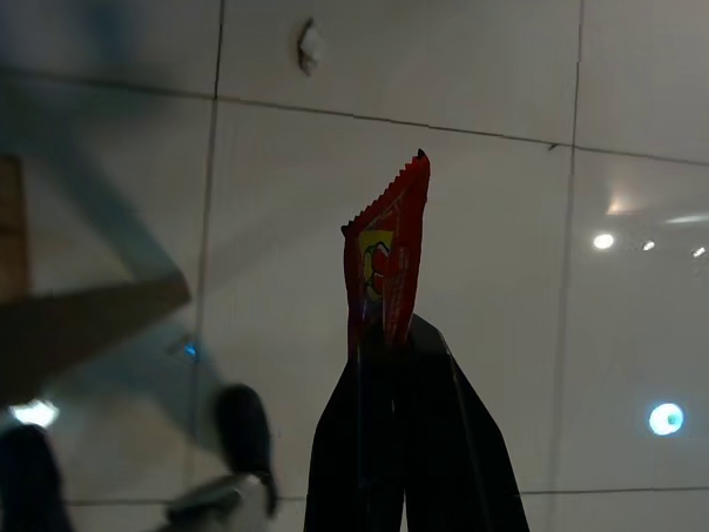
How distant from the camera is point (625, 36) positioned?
85.0cm

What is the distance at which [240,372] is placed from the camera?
0.68m

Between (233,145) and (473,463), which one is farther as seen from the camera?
(233,145)

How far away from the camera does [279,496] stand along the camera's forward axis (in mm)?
686

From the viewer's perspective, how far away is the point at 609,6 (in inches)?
33.24

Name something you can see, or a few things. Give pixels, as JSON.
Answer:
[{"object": "white floor tiles", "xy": [119, 35]}]

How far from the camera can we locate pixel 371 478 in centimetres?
7.1

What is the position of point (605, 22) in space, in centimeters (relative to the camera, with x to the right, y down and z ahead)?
(44.7, -43.4, 84.1)

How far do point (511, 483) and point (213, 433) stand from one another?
675 millimetres

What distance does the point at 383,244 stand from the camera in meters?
0.11

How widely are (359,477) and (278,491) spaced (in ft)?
2.25

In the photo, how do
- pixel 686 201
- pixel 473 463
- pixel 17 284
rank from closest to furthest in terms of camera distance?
1. pixel 473 463
2. pixel 17 284
3. pixel 686 201

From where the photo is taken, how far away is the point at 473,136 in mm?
784

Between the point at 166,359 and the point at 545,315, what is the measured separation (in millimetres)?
597

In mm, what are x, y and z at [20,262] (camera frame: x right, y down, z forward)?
(-458, -5, 646)

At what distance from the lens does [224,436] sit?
66.7 centimetres

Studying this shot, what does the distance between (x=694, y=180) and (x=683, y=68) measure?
0.21 m

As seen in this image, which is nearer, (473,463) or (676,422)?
(473,463)
